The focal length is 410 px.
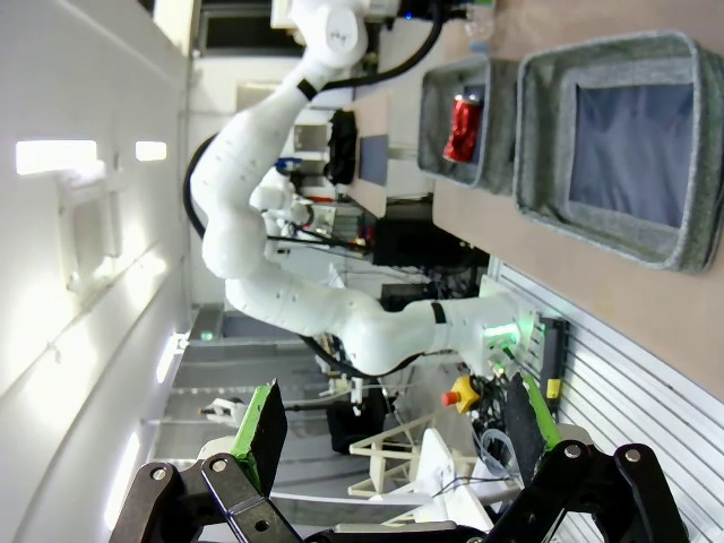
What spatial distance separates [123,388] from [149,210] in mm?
1905

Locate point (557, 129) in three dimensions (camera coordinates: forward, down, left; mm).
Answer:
(510, -212, -274)

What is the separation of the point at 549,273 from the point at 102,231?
312.1 cm

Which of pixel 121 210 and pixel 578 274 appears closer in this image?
pixel 578 274

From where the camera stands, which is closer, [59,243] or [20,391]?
[20,391]

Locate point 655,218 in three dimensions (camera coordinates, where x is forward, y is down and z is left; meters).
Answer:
(0.371, -0.069, -0.322)

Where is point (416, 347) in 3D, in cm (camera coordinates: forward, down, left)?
(84.1, 13.4, -11.6)

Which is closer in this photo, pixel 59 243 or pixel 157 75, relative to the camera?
pixel 59 243

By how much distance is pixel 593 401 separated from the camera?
2.121 feet

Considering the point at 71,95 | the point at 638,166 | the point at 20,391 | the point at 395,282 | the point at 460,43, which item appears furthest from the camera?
the point at 395,282

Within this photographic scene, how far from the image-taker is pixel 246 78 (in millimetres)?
5490

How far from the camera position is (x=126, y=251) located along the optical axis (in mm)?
3281

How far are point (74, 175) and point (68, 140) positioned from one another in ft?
0.80

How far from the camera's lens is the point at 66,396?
1979 mm

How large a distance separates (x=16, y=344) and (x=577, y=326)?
2295 millimetres

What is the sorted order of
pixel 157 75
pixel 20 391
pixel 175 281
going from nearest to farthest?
pixel 20 391 < pixel 157 75 < pixel 175 281

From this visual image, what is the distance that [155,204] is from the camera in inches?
162.35

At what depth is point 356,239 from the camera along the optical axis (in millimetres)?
2160

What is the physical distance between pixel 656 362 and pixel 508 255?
0.31m

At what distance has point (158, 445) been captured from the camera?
132.08 inches

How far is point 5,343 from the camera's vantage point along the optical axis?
144.7 centimetres

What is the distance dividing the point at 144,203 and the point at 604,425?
4.22m

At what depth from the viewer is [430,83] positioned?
798 mm
